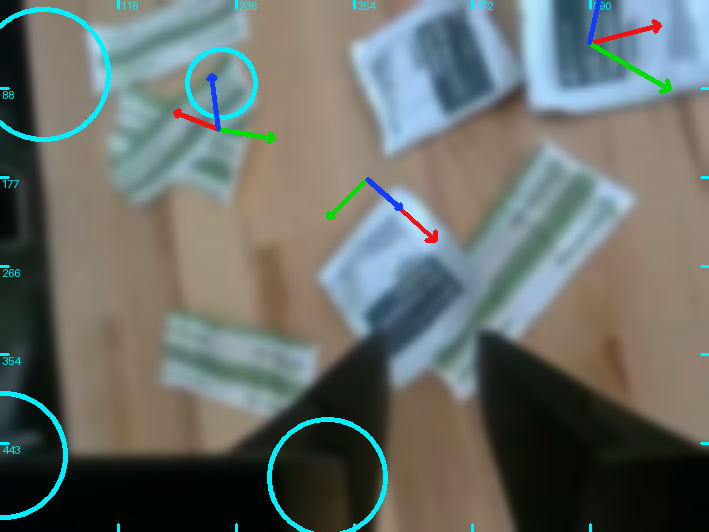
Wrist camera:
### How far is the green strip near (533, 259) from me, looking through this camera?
15.1 cm

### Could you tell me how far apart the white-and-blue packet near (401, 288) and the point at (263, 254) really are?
6.5 cm

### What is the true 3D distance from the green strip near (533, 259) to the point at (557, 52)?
6.8 cm

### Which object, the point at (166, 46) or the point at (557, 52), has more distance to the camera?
the point at (166, 46)

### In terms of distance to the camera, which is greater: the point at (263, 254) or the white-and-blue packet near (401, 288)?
the point at (263, 254)

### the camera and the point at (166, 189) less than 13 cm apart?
no

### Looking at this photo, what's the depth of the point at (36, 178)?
27.9 cm

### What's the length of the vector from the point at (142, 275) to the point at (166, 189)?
4.3 cm

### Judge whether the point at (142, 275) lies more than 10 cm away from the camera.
yes

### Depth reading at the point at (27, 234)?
26.8 cm

